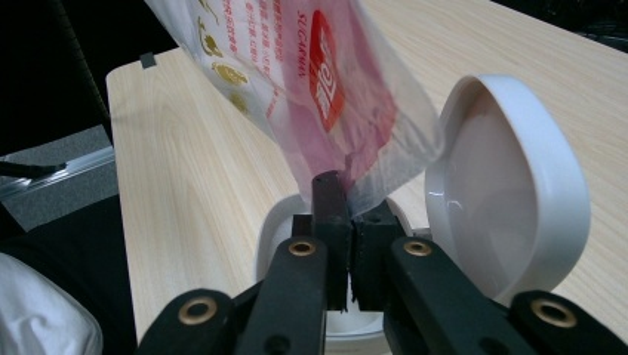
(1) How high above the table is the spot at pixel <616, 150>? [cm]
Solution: 0.0 cm
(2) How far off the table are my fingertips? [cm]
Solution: 14.7 cm
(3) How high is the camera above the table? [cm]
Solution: 23.9 cm
